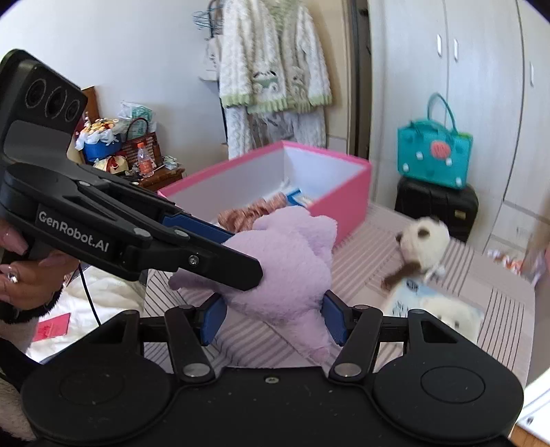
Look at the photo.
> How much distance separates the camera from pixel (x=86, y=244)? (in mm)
75 millimeters
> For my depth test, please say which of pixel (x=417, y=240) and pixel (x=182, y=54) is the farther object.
pixel (x=182, y=54)
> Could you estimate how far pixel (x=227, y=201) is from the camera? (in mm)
438 millimeters
